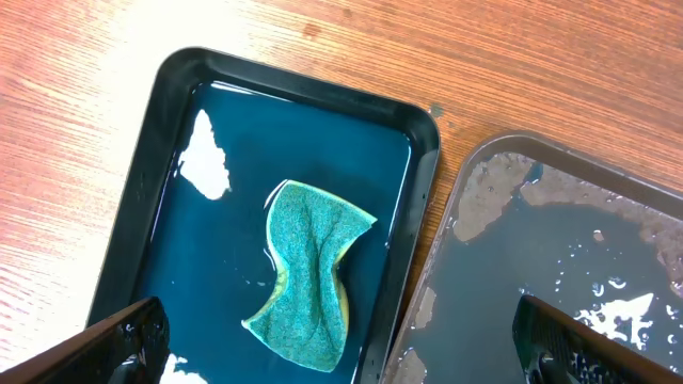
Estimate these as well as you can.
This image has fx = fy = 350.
Please say distance from gripper finger tip until the sponge seen at (x=310, y=271). Around 13.3 cm.
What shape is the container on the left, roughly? Rectangular
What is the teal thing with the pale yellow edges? A sponge
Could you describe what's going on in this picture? Two dark trays sit side by side on a wooden surface. The left one holds blue-tinted liquid with a teal and yellow sponge in it, while the right one is wet with clear-looking puddles and droplets. Dark gripper fingers reach in from the bottom corners.
